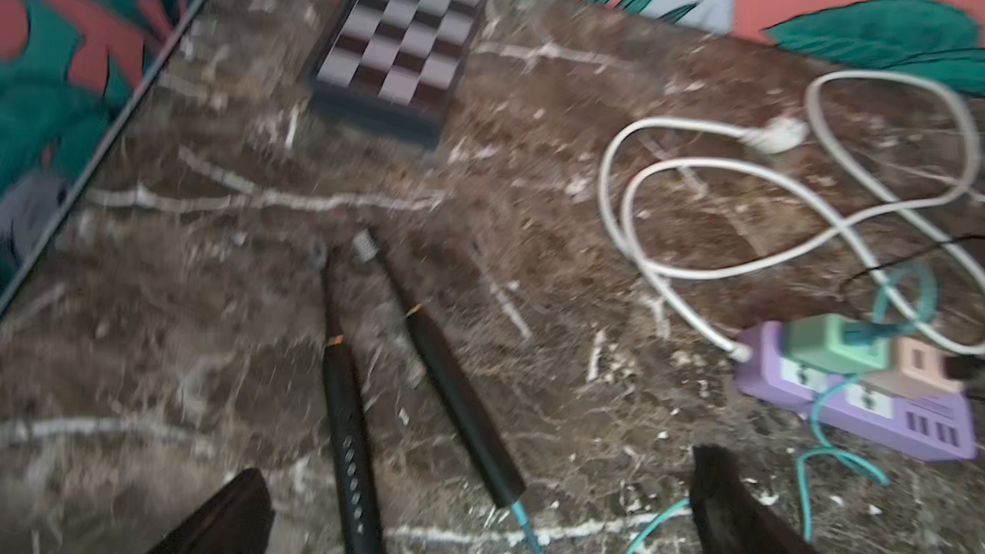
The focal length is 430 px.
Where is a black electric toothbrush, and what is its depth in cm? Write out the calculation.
Position in the image: (491, 458)
Edge pixels: (365, 230), (514, 501)
Size in pixels = √((514 − 365)² + (501 − 230)²) = 309 px
Physical size ≈ 21.0 cm
Distance from the camera = focal length × physical size / size in pixels = 430 × 21.0 / 309 = 29.2 cm
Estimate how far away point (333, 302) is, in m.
0.32
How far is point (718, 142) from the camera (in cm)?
44.4
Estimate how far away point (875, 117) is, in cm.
48.5
